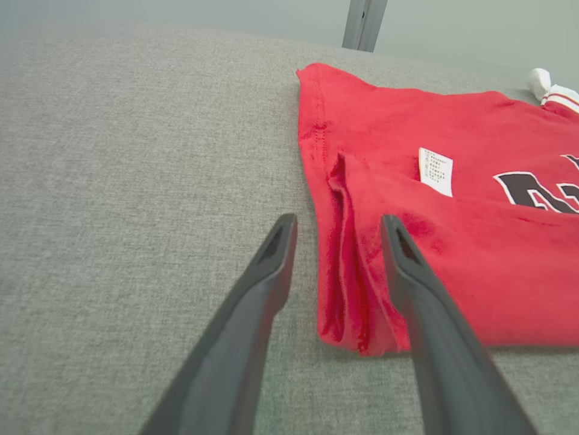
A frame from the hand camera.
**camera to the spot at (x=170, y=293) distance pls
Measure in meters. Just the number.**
0.137

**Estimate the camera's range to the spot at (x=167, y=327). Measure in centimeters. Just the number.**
13.0

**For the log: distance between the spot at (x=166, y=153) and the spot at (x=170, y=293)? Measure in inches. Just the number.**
3.6

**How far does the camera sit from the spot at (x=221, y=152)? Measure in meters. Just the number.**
0.191

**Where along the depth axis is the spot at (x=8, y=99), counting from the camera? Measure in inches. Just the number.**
8.6

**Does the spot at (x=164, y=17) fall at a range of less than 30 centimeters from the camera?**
No.

